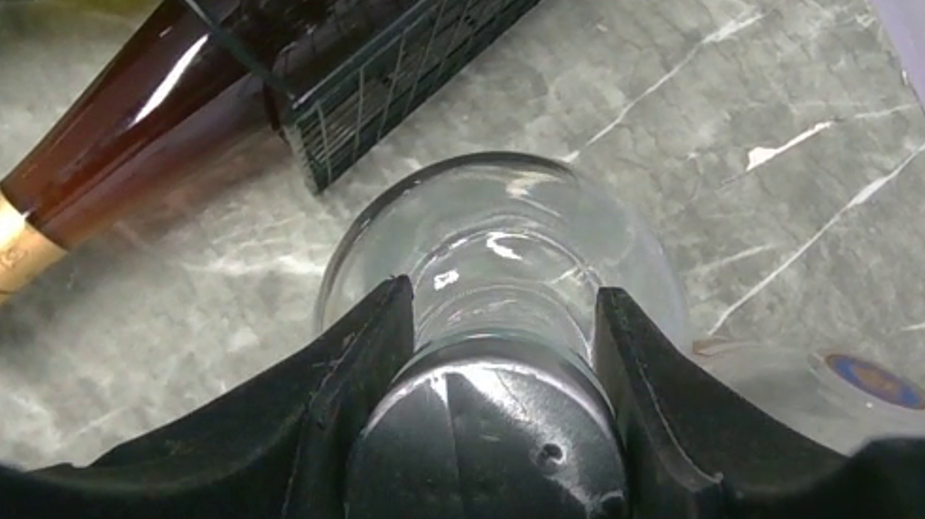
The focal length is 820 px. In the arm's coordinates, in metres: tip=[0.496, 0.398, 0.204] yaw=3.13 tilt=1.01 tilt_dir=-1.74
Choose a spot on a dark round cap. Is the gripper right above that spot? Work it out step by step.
Dark round cap: at (484, 491)
Spot straight below the gripper: (504, 297)
Offset right in the picture ≈ -0.013 m
Offset up in the picture ≈ -0.021 m
Picture right, in the arm's axes = (cos(yaw), sin(yaw)) = (cos(3.13), sin(3.13)) = (-1.000, 0.012)
Picture up, in the arm's axes = (-sin(yaw), cos(yaw)) = (-0.012, -1.000)
Move = offset right × picture right + offset up × picture up = -0.013 × (-1.000, 0.012) + (-0.021) × (-0.012, -1.000) = (0.013, 0.021) m
New position = tip + move = (0.496, 0.398) + (0.013, 0.021) = (0.509, 0.419) m
Distance to move = √(0.013² + 0.021²) = 0.025 m
Lined up (within 0.02 m)? 0.025 ≥ 0.02, so no
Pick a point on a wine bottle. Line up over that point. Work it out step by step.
Wine bottle: at (172, 102)
Spot straight below the gripper: (504, 297)
Offset right in the picture ≈ -0.083 m
Offset up in the picture ≈ 0.061 m
Picture right, in the arm's axes = (cos(yaw), sin(yaw)) = (cos(3.13), sin(3.13)) = (-1.000, 0.012)
Picture up, in the arm's axes = (-sin(yaw), cos(yaw)) = (-0.012, -1.000)
Move = offset right × picture right + offset up × picture up = -0.083 × (-1.000, 0.012) + 0.061 × (-0.012, -1.000) = (0.082, -0.062) m
New position = tip + move = (0.496, 0.398) + (0.082, -0.062) = (0.578, 0.336) m
Distance to move = √(0.082² + (-0.062)²) = 0.103 m
Lined up already (within 0.02 m)? 0.103 ≥ 0.02, so no
